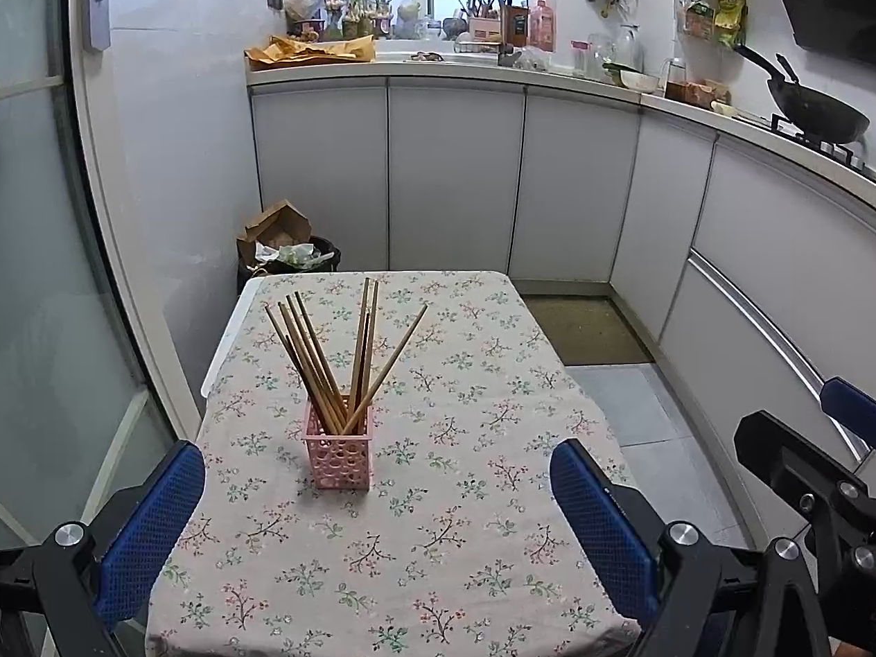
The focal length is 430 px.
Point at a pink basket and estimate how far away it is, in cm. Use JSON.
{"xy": [339, 463], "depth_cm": 48.1}
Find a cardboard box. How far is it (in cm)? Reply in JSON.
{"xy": [281, 225], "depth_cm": 118.6}
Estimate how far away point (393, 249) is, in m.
1.369
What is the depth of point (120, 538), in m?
0.070
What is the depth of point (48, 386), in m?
0.300
